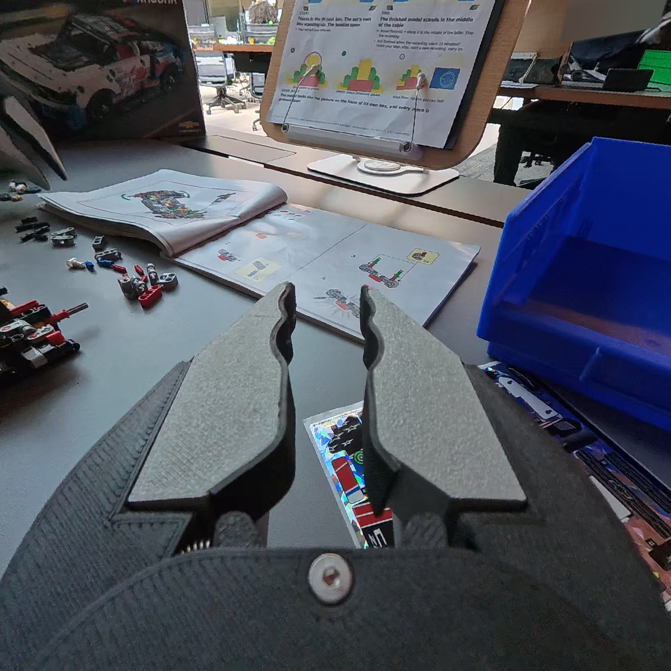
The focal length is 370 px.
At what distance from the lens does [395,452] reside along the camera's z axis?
0.238ft

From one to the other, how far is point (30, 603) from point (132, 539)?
13 millimetres

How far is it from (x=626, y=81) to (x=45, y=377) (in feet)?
5.883

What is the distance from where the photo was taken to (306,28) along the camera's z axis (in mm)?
512

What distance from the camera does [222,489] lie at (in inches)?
2.56

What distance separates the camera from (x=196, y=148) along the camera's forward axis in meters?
0.745

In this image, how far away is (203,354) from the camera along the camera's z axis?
0.096 meters

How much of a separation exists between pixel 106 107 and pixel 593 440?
96.9cm

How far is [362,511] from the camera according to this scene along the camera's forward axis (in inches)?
7.09

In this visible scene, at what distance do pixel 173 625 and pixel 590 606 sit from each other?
5.5 cm

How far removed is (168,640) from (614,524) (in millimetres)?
68

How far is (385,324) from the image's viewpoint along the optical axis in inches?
4.36

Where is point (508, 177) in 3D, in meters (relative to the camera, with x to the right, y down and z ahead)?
(0.920, -0.855, 1.956)

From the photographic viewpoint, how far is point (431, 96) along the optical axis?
0.446 metres

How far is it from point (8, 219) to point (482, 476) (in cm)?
59.3

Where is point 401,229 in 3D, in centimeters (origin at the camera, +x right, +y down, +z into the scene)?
(7.8, -12.8, 43.6)

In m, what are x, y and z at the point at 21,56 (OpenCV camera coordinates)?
(-0.577, -0.516, 0.648)

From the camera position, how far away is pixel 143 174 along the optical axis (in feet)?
1.921
